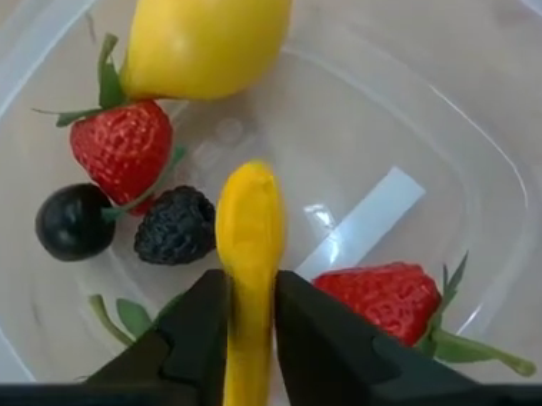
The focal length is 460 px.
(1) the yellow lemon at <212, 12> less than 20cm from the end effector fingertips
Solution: Yes
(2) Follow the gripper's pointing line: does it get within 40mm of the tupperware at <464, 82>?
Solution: No
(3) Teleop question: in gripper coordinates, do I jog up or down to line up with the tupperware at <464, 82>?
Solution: up
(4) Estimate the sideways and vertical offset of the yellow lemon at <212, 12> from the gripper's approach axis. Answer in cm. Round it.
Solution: left 1, up 6
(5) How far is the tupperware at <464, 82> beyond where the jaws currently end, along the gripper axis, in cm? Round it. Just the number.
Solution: 9
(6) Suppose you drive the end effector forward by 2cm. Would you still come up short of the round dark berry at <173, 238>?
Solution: Yes
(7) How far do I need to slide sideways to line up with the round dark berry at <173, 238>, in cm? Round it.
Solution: left 2
